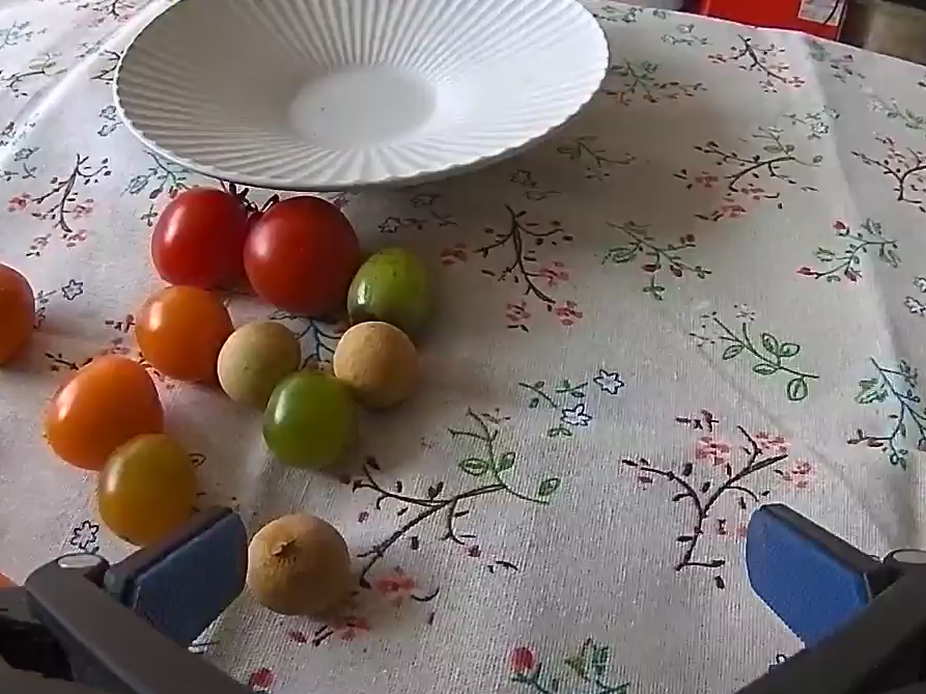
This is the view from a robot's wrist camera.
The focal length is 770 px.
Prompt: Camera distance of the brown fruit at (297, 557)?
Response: About 0.173 meters.

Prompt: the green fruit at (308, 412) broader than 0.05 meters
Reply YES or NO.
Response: NO.

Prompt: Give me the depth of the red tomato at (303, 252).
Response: About 0.237 meters.

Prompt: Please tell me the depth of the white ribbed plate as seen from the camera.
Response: About 0.346 meters.

